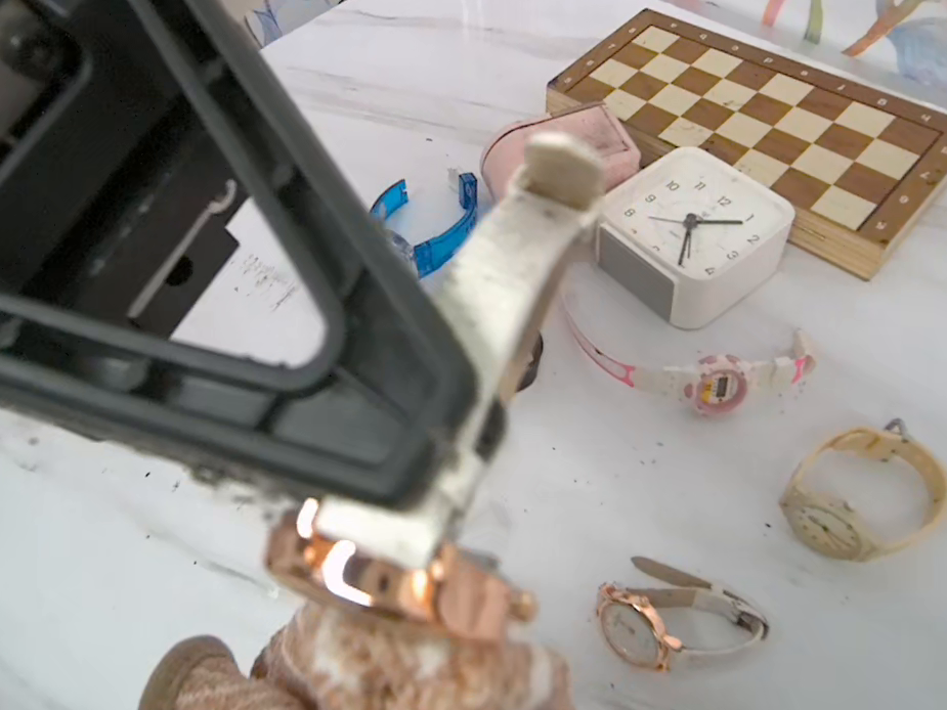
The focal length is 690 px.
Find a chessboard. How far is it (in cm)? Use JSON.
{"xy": [766, 126], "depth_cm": 45.3}
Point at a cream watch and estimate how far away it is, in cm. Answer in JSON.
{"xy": [863, 491], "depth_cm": 32.8}
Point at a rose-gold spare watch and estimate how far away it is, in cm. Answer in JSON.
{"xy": [672, 619], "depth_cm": 30.8}
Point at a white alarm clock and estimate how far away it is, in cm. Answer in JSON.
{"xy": [692, 230], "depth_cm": 40.1}
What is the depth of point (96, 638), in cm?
34.6
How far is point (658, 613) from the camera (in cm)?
31.0
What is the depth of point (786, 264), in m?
0.417
